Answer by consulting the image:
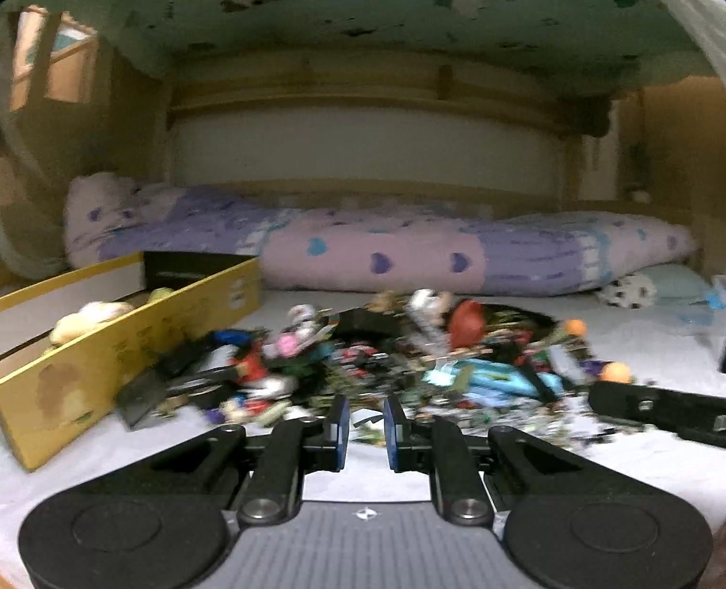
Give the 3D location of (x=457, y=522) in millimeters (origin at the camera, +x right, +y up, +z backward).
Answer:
(18, -42, -54)

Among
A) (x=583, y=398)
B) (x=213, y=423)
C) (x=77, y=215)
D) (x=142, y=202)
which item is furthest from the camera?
(x=142, y=202)

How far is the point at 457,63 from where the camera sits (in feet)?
4.458

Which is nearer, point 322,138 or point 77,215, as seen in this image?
point 77,215

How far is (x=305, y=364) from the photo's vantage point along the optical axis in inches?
14.48

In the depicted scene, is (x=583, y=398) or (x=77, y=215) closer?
(x=583, y=398)

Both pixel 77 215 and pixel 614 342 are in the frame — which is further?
pixel 77 215

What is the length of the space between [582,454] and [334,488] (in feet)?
0.755

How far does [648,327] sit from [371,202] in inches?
49.51

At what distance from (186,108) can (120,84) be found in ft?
1.413

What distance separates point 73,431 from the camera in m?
0.243

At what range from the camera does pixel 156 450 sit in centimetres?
26.0

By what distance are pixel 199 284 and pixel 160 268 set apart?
0.322 m

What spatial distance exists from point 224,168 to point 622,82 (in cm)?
182.3

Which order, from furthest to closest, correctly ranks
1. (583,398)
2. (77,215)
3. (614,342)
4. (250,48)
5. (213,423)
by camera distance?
(250,48)
(77,215)
(614,342)
(583,398)
(213,423)

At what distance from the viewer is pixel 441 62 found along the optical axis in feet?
4.459

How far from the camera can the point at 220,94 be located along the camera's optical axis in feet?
4.388

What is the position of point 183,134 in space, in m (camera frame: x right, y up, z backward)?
(-0.844, 0.768, -1.401)

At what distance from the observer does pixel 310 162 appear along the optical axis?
1.509 m

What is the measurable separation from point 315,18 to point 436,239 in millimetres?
892

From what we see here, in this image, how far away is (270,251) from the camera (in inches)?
28.96

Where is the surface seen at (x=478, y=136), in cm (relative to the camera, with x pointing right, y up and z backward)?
(53.8, 75.3, -149.9)

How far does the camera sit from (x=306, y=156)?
4.922 ft
